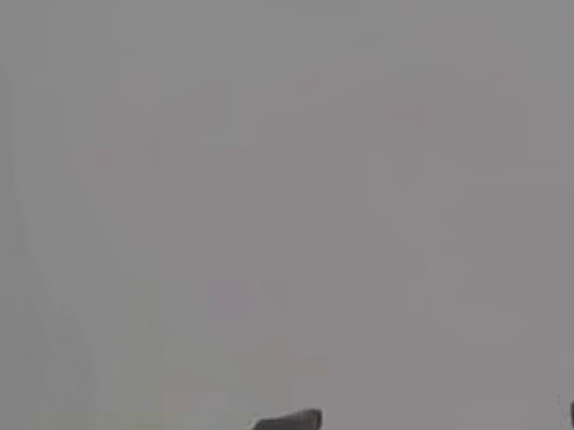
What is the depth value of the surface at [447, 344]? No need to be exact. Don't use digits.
twenty-four inches
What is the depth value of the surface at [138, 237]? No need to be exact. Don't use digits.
twenty-six inches
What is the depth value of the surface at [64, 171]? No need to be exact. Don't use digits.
twenty-seven inches
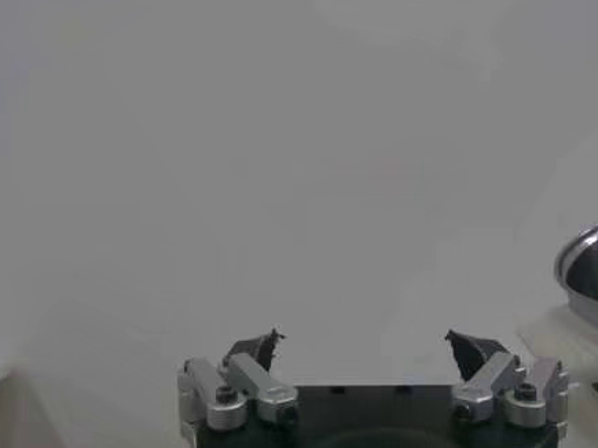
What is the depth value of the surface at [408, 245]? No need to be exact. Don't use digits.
twenty-three inches
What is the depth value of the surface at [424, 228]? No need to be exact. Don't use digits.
twenty-three inches
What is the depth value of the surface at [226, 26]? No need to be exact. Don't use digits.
twenty-two inches
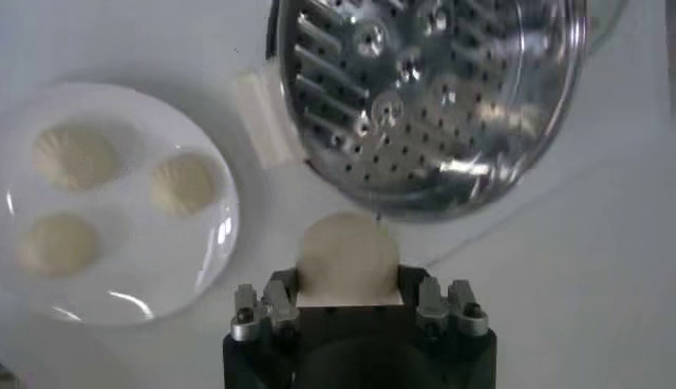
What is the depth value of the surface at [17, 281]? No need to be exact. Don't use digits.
eighteen inches
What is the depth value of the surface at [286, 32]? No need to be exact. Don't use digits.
twelve inches
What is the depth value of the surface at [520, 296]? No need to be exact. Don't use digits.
twenty-seven inches
